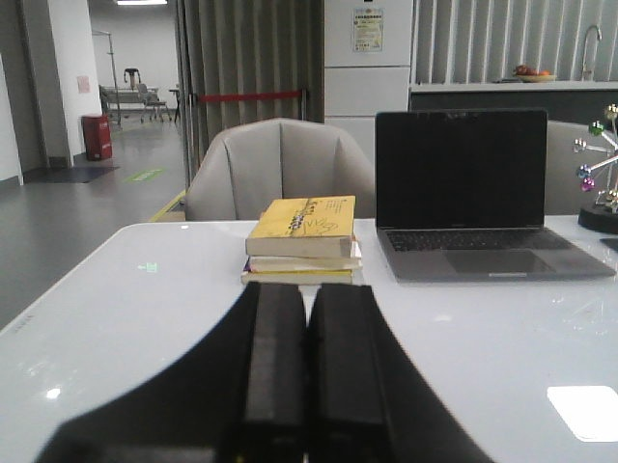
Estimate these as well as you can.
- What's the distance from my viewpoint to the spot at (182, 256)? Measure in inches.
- I'd estimate 29.8 inches.
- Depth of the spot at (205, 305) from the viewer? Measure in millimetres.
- 599 millimetres, roughly.
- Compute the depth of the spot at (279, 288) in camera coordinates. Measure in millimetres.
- The depth is 116 millimetres.
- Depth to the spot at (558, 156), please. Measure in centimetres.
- The depth is 110.9 centimetres.
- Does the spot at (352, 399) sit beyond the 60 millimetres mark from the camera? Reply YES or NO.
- YES
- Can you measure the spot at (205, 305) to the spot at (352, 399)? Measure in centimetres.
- Estimated: 55.1 centimetres.
